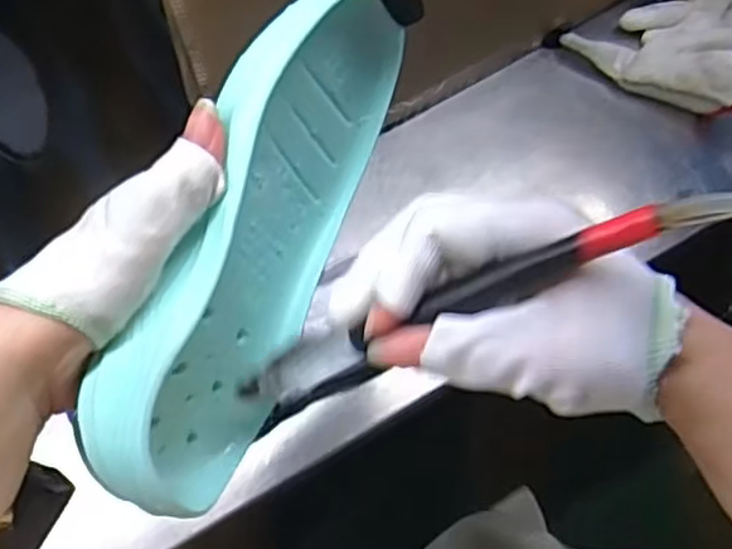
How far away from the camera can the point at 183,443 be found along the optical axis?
317 millimetres

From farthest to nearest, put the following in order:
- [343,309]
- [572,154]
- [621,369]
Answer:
1. [572,154]
2. [343,309]
3. [621,369]

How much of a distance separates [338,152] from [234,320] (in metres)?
0.094

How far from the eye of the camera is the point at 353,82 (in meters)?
0.355

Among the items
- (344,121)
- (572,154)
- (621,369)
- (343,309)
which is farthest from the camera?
(572,154)

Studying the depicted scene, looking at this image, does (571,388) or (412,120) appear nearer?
(571,388)

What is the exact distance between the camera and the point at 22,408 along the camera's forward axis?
0.919 feet

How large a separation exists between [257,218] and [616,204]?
0.426m

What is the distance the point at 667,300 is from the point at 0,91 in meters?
0.629

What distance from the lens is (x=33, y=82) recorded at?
2.364 feet

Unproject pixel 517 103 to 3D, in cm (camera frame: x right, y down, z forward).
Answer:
(13.0, -14.7, 69.4)

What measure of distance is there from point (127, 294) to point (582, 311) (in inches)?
6.21

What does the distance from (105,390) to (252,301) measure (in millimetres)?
74

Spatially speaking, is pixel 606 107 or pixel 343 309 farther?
pixel 606 107

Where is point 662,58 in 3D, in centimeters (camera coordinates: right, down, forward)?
(24.5, -17.8, 66.6)

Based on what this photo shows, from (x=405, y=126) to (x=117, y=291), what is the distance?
442 mm

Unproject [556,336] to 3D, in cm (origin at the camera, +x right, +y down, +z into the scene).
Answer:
(6.2, 2.0, 26.1)

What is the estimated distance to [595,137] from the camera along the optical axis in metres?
0.682

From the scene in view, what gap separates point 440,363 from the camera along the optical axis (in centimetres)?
27.6

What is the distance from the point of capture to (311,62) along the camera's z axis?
0.325 metres

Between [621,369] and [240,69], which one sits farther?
[240,69]

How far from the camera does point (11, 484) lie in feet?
0.945

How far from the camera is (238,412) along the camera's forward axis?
1.080 ft
